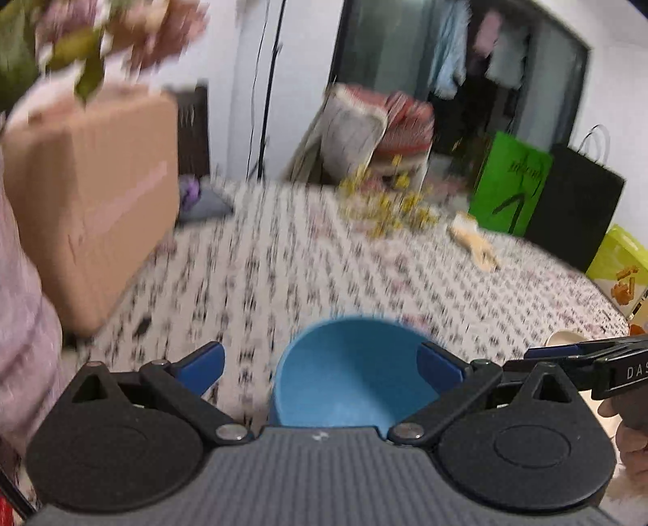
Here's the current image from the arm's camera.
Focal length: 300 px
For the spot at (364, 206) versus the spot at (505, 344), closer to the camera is the spot at (505, 344).
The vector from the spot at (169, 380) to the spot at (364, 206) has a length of 655 mm.
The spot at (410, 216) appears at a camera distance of 667 mm.
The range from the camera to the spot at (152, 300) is 351 mm.
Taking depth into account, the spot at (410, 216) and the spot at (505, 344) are 370 mm apart.
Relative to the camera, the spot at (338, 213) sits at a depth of 655 mm.
